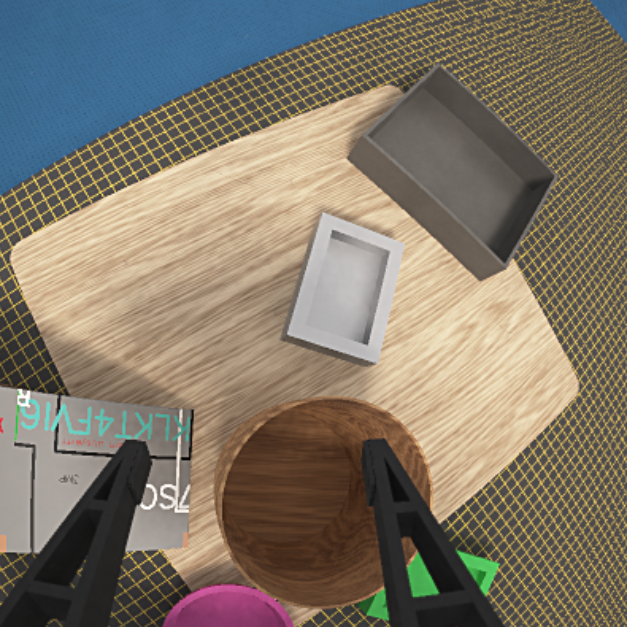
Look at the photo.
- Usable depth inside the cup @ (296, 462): 9.2cm
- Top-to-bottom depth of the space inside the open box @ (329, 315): 1.2cm
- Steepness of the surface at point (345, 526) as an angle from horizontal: 84 degrees
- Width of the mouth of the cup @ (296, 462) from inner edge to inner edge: 8.9cm
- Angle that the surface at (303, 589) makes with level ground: 89 degrees
